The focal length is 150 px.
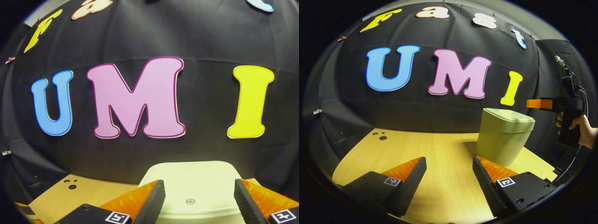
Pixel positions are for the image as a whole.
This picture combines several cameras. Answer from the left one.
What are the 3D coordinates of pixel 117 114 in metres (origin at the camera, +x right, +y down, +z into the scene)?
(-0.117, 0.008, 0.510)

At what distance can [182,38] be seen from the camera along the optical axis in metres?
0.41

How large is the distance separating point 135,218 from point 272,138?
0.58 metres

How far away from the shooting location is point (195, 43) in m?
0.41

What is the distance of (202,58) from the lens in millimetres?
409

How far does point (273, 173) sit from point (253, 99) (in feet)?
1.45

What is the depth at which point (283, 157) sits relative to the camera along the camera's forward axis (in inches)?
15.47

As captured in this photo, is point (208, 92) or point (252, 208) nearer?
point (252, 208)

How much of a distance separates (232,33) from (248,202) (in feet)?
1.73

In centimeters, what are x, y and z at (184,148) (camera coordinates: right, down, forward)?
(12.3, 15.1, 49.5)

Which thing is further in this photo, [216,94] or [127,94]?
[127,94]

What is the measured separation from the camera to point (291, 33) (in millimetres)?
284

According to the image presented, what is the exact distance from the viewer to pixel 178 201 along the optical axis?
0.19 meters

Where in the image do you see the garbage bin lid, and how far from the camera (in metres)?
(198, 175), 0.267 metres

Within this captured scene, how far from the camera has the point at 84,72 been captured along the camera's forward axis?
50.2cm

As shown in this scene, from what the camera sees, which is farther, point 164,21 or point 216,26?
point 164,21

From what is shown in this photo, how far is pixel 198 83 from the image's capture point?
429 mm

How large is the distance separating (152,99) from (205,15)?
394mm
